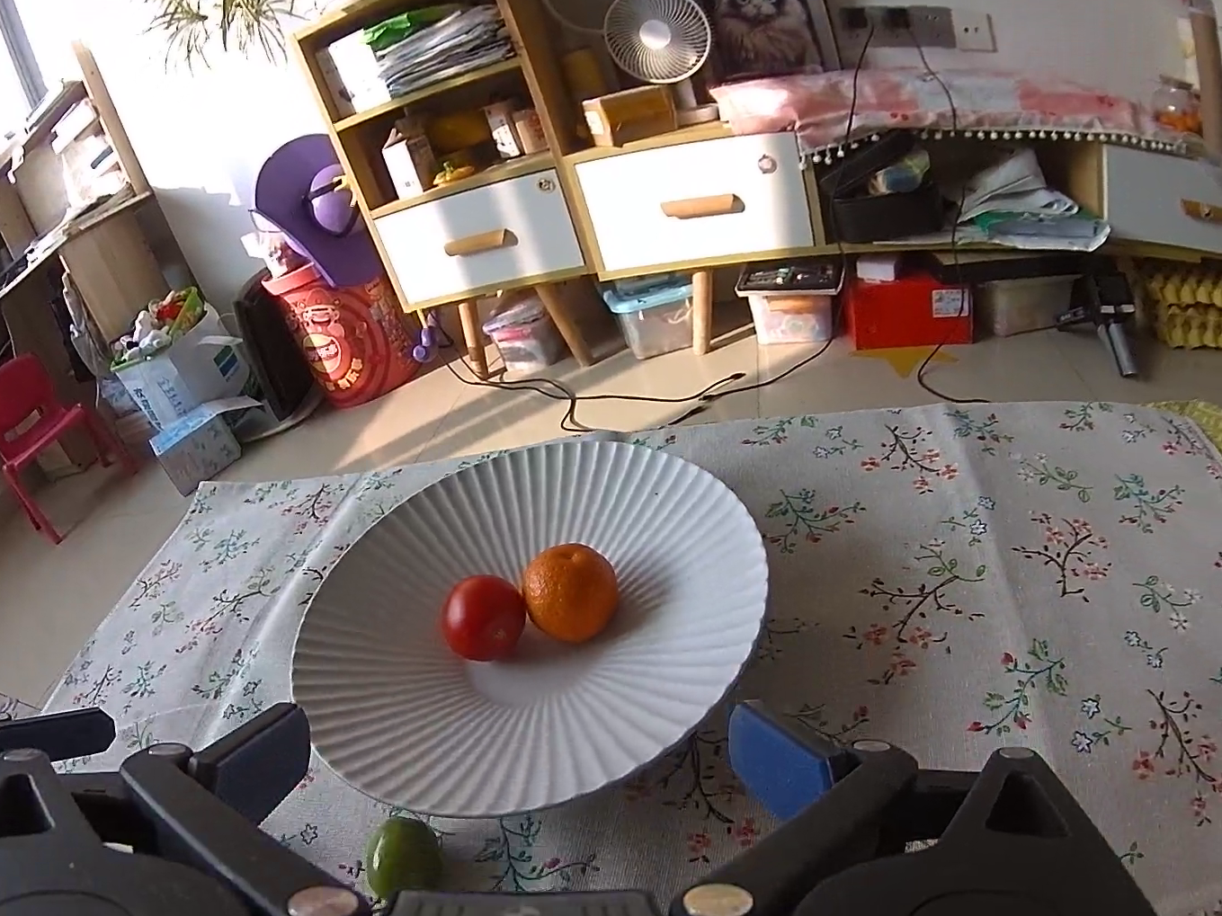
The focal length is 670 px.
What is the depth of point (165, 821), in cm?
6.5
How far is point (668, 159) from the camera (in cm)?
87.3
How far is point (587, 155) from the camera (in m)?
0.903
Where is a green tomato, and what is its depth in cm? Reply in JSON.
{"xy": [401, 852], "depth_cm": 22.1}
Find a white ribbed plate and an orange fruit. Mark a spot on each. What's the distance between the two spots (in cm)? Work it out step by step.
White ribbed plate: at (426, 730), depth ≈ 25.9 cm
Orange fruit: at (571, 588), depth ≈ 27.3 cm
Offset across the image ≈ 8.1 cm
Depth offset = 27.3 - 25.9 = 1.4 cm
Total distance = sqrt(offset across the image^2 + depth offset^2) = sqrt(8.1^2 + 1.4^2) = 8.2 cm
